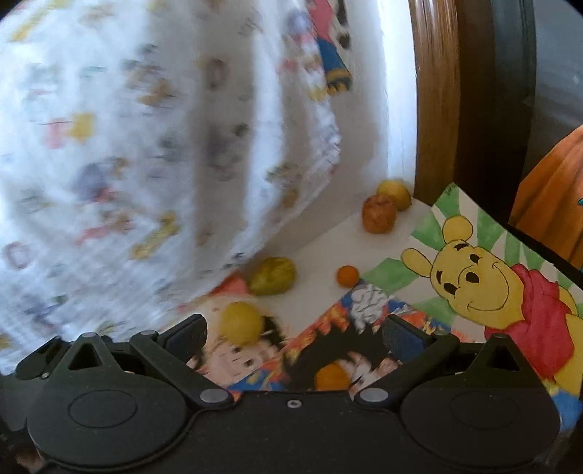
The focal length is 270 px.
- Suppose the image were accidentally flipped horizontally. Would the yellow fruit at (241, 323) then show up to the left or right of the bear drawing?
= right
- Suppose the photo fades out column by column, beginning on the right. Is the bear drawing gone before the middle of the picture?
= yes
